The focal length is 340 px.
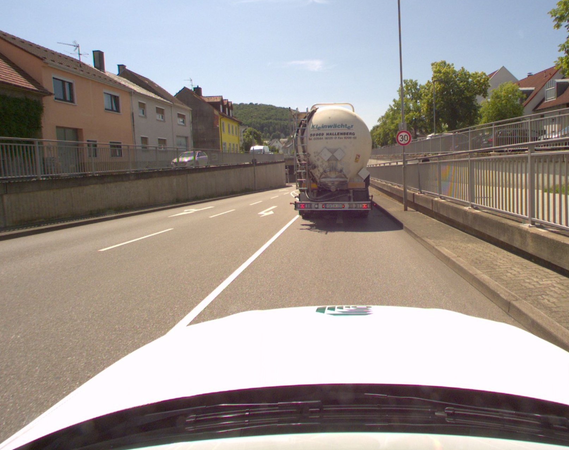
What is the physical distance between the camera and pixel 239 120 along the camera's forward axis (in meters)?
62.7

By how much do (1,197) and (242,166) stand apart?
24.3m

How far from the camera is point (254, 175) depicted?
39.6m

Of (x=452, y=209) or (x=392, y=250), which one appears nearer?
(x=392, y=250)

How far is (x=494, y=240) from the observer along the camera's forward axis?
608cm

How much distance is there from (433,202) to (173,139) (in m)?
33.0

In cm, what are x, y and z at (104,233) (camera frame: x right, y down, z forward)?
(-505, 15, 1094)

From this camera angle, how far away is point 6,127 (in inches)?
744

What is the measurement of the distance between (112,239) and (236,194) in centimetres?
2190

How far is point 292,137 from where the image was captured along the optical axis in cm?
1019

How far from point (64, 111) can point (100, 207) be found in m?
11.4

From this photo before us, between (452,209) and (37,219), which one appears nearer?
(452,209)

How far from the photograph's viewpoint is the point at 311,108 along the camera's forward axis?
1057cm

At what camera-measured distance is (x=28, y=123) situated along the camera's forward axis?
65.9ft

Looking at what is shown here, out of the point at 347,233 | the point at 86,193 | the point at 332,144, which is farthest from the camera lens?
the point at 86,193

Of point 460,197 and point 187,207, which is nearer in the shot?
point 460,197

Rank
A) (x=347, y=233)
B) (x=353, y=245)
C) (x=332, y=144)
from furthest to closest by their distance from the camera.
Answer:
(x=332, y=144) > (x=347, y=233) > (x=353, y=245)

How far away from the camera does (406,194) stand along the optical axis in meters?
13.3

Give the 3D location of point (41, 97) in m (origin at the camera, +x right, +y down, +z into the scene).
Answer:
(-13.44, -7.19, 20.85)

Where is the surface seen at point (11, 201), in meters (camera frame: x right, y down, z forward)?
(-7.95, -0.81, 11.60)

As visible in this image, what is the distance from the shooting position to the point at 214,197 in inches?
1053

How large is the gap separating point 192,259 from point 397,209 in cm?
887

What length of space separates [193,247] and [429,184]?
7425 mm
